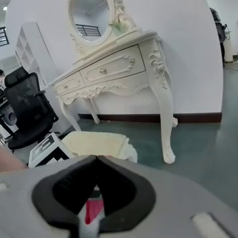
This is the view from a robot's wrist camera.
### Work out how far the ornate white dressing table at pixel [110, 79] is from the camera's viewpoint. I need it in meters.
0.525 m

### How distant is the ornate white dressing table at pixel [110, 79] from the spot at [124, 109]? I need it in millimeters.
705 mm

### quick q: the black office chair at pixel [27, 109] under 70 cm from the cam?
No

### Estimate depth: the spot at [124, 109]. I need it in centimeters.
121.3 cm

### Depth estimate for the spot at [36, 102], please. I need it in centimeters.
101.0 cm

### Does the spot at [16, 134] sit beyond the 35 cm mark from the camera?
Yes

